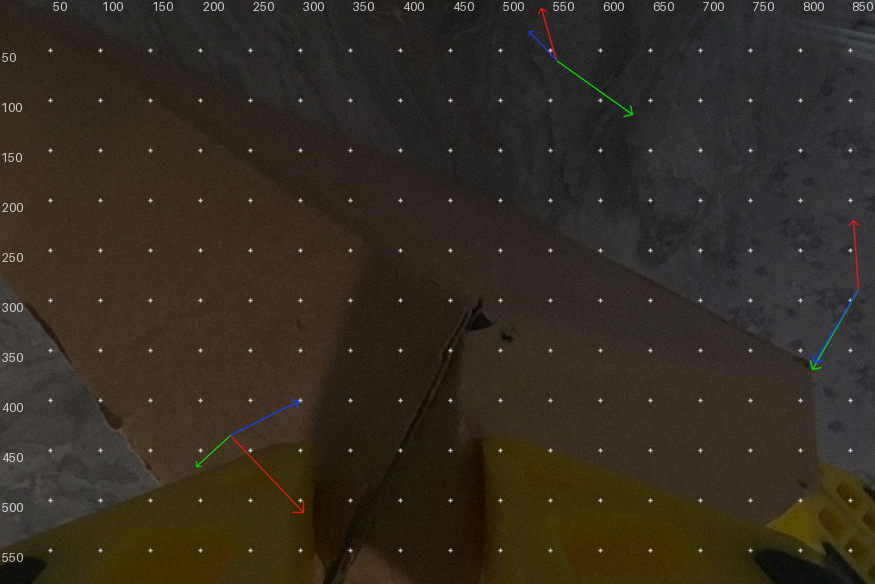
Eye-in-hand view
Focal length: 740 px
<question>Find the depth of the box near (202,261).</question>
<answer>12.0 centimeters</answer>
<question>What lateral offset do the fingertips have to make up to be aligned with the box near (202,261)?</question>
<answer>Left 3.1 centimeters</answer>
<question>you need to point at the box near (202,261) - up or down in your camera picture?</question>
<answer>Up</answer>
